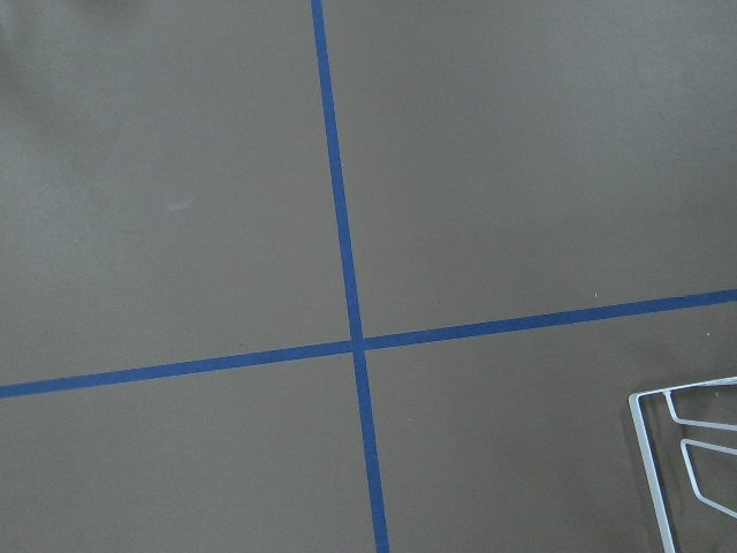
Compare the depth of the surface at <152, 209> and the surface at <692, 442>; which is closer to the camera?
the surface at <692, 442>
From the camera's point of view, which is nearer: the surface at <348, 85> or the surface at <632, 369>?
the surface at <632, 369>
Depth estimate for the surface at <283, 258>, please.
about 46.1cm
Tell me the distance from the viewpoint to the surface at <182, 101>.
about 49.7cm
